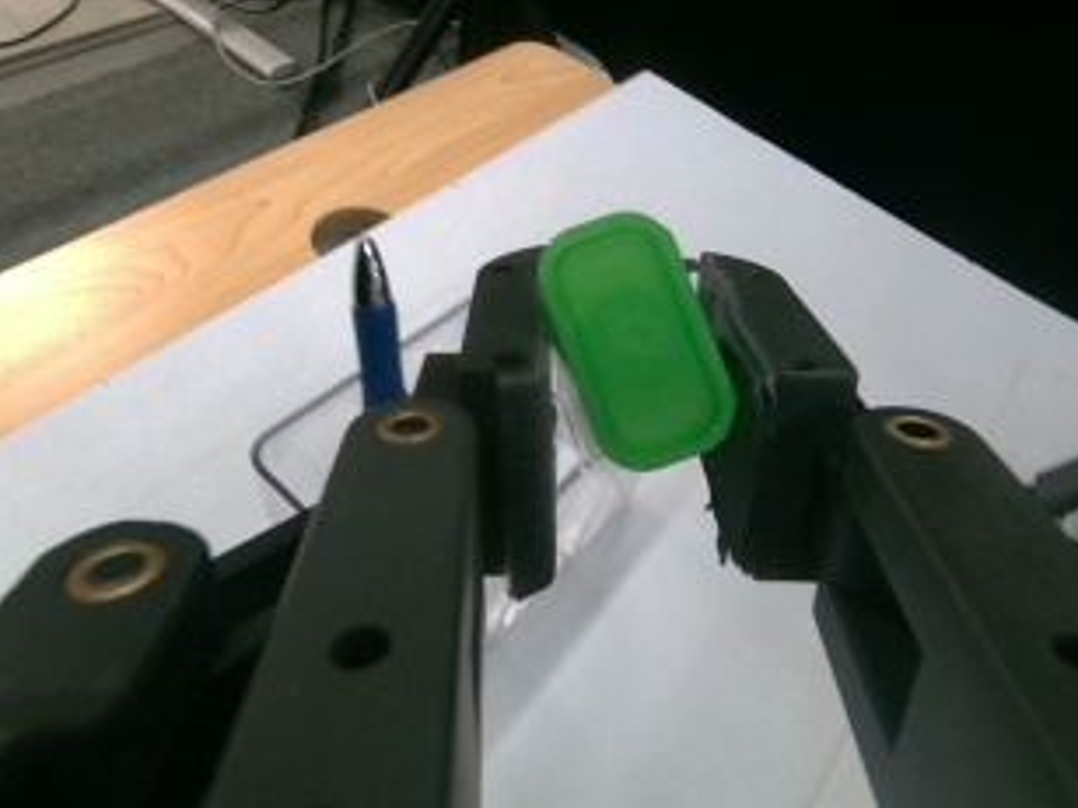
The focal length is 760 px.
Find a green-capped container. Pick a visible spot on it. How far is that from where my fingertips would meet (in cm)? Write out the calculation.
Where the fingertips would meet: at (604, 355), depth ≈ 10.8 cm
Green-capped container: at (635, 344), depth ≈ 9.4 cm
Forward = object depth - fingertip depth = 9.4 - 10.8 = -1.4 cm
Right of the fingertips ≈ 0.3 cm
Down from the fingertips ≈ -0.1 cm
Straight-line distance = sqrt(forward^2 + right^2 + down^2) = sqrt((-1.4)^2 + 0.3^2 + (-0.1)^2) = 1.4 cm
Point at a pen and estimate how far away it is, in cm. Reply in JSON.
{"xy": [376, 330], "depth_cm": 18.7}
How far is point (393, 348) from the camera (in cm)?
19.1
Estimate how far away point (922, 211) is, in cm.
119.1
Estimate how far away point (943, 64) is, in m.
1.07
